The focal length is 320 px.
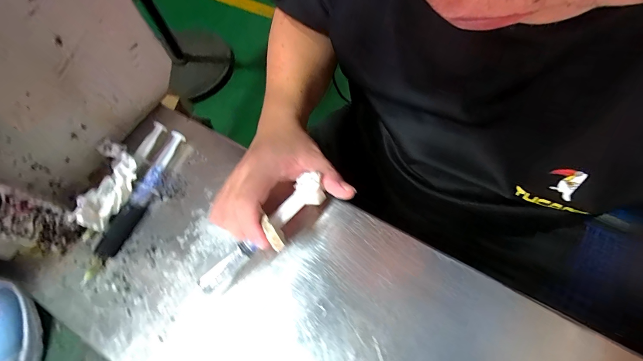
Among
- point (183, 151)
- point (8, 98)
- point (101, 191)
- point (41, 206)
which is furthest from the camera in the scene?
point (183, 151)

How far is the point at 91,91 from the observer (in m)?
0.313

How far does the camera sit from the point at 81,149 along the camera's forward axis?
1.088ft

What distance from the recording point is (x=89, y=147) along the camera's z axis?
339mm

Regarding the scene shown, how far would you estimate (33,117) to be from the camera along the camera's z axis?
27.3 cm

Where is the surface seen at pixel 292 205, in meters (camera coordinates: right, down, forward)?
(-0.025, 0.021, 0.273)

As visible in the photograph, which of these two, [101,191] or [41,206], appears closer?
[41,206]

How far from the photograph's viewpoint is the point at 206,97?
4.626ft

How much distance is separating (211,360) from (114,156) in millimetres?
234

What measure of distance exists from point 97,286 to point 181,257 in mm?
83

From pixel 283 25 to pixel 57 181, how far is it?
0.984 feet

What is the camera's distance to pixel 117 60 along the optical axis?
0.320 meters

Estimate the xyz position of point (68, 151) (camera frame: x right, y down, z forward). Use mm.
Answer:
(-257, -30, 321)

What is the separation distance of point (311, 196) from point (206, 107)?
1.241 meters

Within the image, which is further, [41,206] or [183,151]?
[183,151]

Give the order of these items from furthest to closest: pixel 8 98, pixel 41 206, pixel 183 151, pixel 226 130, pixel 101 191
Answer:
pixel 226 130 → pixel 183 151 → pixel 101 191 → pixel 41 206 → pixel 8 98

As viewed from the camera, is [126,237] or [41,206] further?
[126,237]

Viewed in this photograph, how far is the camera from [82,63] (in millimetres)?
292

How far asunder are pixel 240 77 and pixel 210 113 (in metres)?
0.240

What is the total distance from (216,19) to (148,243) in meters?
1.428

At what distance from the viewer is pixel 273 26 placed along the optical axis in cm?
40.0

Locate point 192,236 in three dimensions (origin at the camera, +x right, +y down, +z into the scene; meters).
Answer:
(-0.132, 0.058, 0.325)

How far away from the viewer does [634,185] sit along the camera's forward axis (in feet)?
0.731
